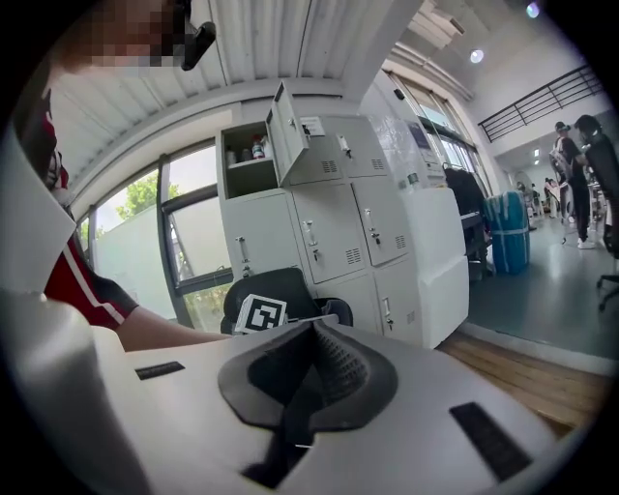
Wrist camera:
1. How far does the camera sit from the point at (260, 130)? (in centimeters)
~67.2 cm.
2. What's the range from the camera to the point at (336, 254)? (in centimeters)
~65.6 cm.
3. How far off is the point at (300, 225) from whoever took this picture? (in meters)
~0.631 m.
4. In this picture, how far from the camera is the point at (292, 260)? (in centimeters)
~61.9 cm.
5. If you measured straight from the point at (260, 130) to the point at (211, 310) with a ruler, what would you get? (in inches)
~62.0 in.
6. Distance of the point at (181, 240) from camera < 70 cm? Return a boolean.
False
